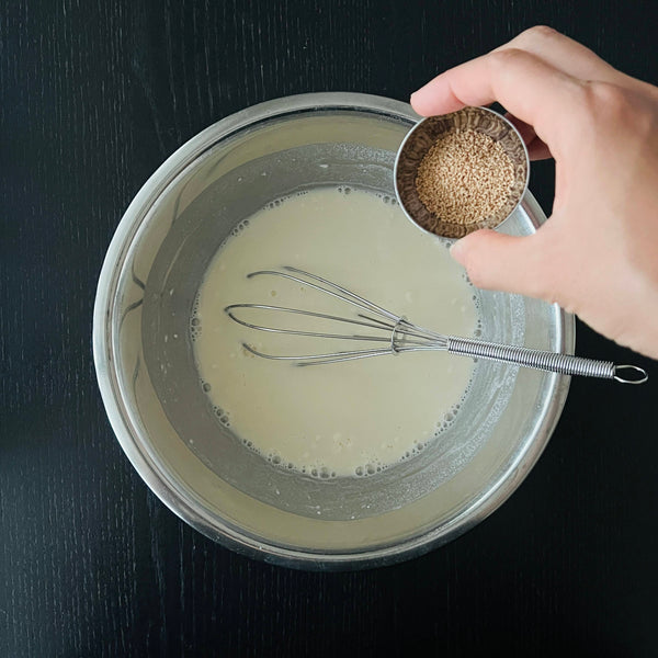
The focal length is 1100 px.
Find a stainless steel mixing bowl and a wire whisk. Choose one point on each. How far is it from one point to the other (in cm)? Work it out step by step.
Stainless steel mixing bowl: at (185, 412), depth ≈ 57.5 cm
Wire whisk: at (406, 335), depth ≈ 57.0 cm
Offset across the image ≈ 12.2 cm
Depth offset = 57.5 - 57.0 = 0.5 cm
Total distance = sqrt(offset across the image^2 + depth offset^2) = sqrt(12.2^2 + 0.5^2) = 12.2 cm
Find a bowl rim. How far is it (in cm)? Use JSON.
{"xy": [155, 469], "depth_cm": 53.3}
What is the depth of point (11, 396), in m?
0.588
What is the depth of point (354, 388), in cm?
58.3
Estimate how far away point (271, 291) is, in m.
0.584
